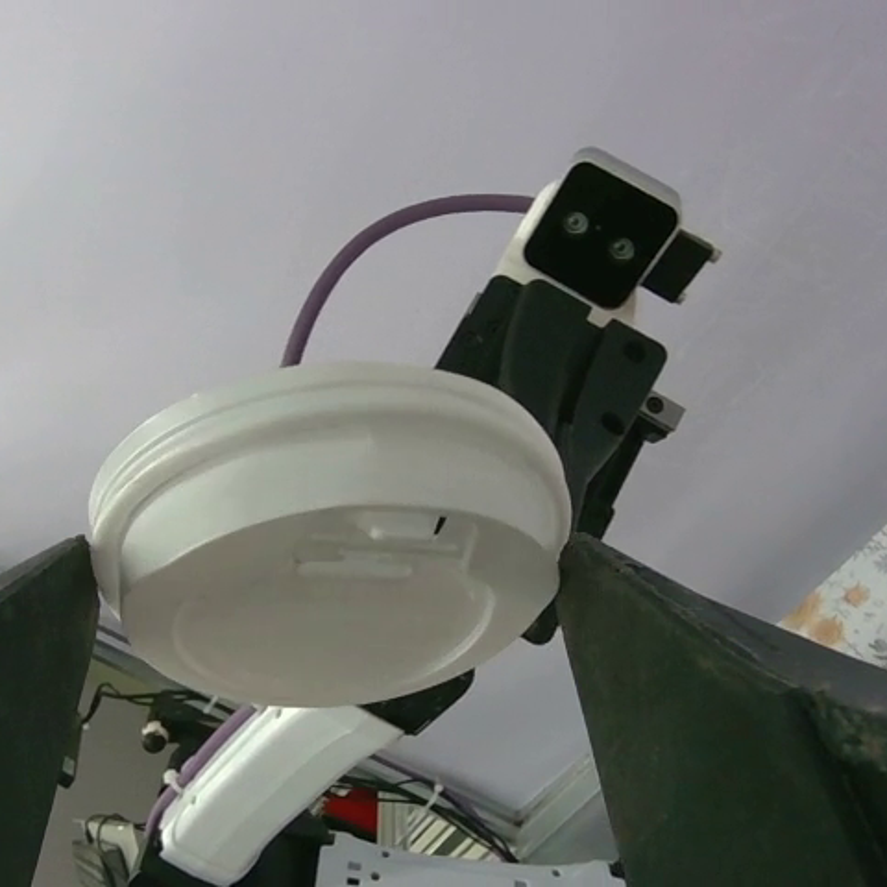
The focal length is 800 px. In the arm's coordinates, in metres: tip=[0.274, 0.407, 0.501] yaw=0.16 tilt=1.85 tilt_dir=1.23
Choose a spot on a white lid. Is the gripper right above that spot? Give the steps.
White lid: pixel (331, 503)
Going straight down, the gripper lands at: (465, 625)
Offset right in the image ≈ 0.019 m (measured in the arm's xy plane; from this camera angle, the point appears left of the landing spot)
Offset up in the image ≈ -0.029 m (measured in the arm's xy plane; from this camera angle, the point appears above the landing spot)
Image right, in the arm's axes = (cos(yaw), sin(yaw)) = (cos(0.16), sin(0.16)) = (0.987, 0.159)
Image up, in the arm's axes = (-sin(yaw), cos(yaw)) = (-0.159, 0.987)
Move = offset right × image right + offset up × image up = 0.019 × (0.987, 0.159) + (-0.029) × (-0.159, 0.987) = (0.023, -0.026) m
Goal = tip + move = (0.274, 0.407) + (0.023, -0.026) = (0.297, 0.381) m
Length of the move = √(0.023² + (-0.026)²) = 0.035 m
Lined up (within 0.02 m)? 0.035 ≥ 0.02, so no
